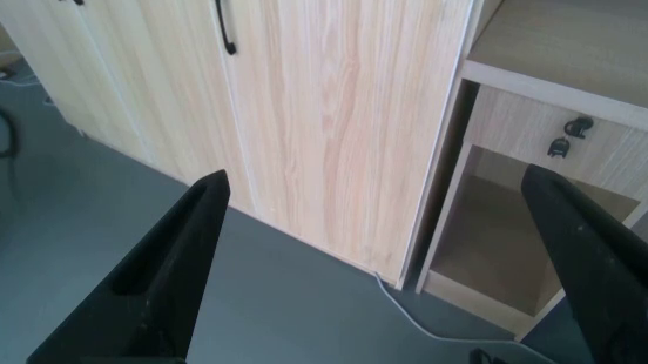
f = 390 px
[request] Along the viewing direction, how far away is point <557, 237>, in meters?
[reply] Approximately 0.108 m.
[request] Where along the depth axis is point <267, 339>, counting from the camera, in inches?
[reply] Approximately 39.6 in.
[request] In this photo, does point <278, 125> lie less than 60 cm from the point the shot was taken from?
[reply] Nope.
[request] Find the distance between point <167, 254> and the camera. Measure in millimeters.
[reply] Approximately 94 mm.
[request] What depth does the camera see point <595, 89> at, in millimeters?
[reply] Approximately 481 mm.
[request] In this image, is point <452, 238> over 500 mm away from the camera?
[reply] Yep.
